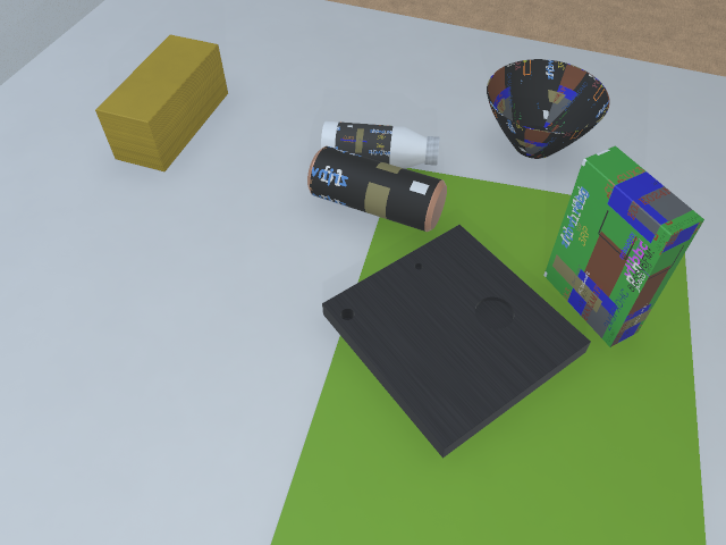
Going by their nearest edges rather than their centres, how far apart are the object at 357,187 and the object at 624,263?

4.5 in

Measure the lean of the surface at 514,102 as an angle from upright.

32 degrees

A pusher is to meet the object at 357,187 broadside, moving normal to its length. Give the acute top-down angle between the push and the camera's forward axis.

24 degrees

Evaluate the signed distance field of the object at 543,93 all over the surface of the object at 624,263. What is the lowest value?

4.4 in

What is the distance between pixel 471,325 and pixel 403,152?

8.4 in

